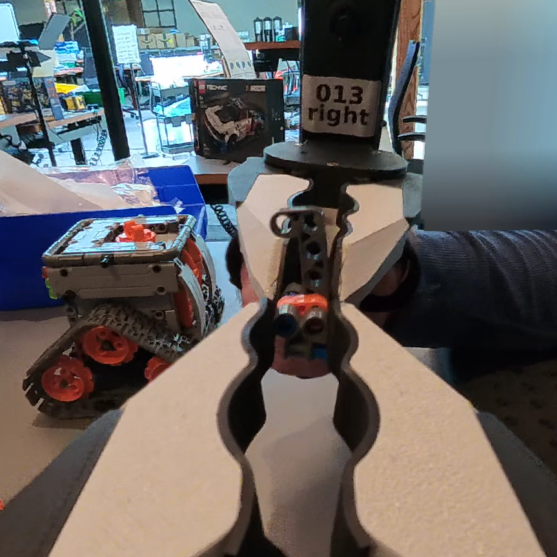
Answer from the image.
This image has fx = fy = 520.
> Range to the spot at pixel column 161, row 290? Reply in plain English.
Roughly 378 mm.
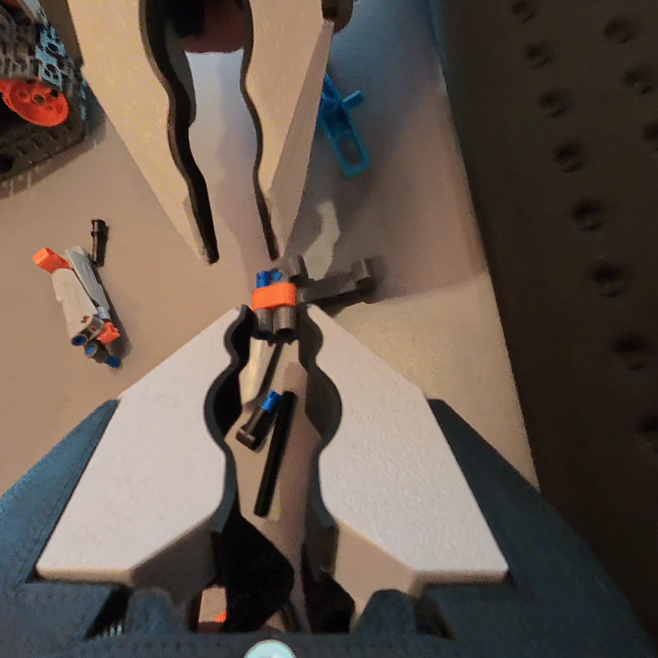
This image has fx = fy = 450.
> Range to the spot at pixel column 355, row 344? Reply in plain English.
Roughly 114 mm.
